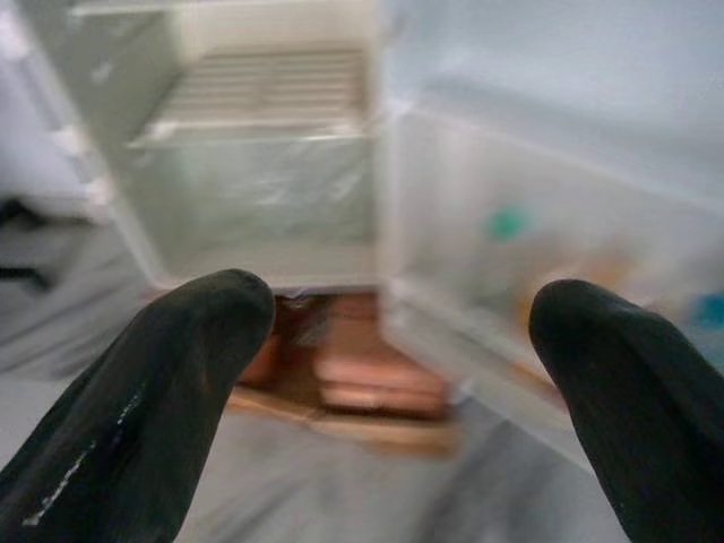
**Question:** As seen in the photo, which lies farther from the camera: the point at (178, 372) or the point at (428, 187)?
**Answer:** the point at (428, 187)

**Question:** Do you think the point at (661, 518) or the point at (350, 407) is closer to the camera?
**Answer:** the point at (661, 518)

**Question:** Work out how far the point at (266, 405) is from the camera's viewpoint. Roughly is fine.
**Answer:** 0.92m

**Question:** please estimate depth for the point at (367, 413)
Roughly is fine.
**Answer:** 0.89m

